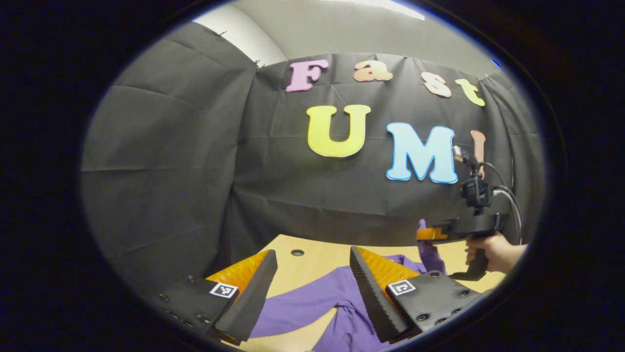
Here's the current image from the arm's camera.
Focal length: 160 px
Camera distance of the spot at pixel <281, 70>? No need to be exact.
101 centimeters
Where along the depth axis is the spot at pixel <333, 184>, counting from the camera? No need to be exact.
80 centimeters
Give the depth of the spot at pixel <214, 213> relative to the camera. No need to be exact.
87 centimeters
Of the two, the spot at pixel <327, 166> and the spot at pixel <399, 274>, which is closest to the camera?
the spot at pixel <399, 274>
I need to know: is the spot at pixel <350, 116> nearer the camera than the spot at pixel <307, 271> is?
nope
